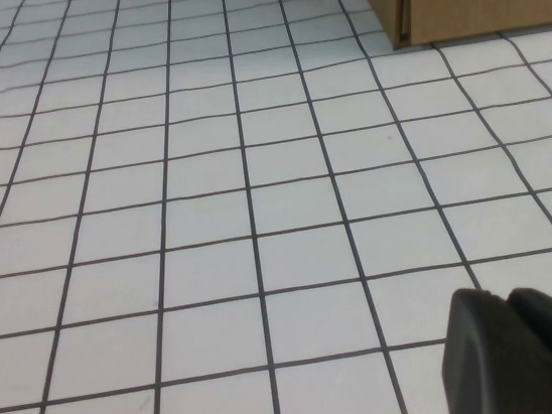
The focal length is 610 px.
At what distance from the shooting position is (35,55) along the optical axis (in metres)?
0.488

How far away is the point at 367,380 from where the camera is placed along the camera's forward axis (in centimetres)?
24.8

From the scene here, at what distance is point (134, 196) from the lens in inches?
13.65

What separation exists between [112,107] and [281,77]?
0.119 meters

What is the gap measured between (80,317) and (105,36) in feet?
0.961

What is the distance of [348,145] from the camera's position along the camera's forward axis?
0.362 meters

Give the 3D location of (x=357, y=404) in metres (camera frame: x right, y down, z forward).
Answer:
(0.032, 0.077, 0.241)

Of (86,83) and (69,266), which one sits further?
(86,83)

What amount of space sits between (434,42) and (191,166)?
20.0 centimetres

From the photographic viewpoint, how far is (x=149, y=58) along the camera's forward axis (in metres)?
0.465

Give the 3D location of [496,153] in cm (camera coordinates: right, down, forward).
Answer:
(12.1, -3.0, 34.3)

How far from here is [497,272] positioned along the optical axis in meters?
0.282

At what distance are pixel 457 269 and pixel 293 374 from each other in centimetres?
9.2

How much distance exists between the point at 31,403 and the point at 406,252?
0.591 feet

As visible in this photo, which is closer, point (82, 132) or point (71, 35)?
point (82, 132)

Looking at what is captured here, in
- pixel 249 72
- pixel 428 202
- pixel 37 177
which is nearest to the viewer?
pixel 428 202

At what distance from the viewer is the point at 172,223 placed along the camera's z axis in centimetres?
32.7

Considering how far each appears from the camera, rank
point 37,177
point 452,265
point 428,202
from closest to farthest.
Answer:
point 452,265 < point 428,202 < point 37,177

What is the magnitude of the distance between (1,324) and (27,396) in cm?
4.6

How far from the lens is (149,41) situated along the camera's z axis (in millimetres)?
487

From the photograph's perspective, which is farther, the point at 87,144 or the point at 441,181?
the point at 87,144

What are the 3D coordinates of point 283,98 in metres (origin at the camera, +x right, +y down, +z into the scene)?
(0.005, -0.073, 0.406)

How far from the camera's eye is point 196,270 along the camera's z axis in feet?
0.984
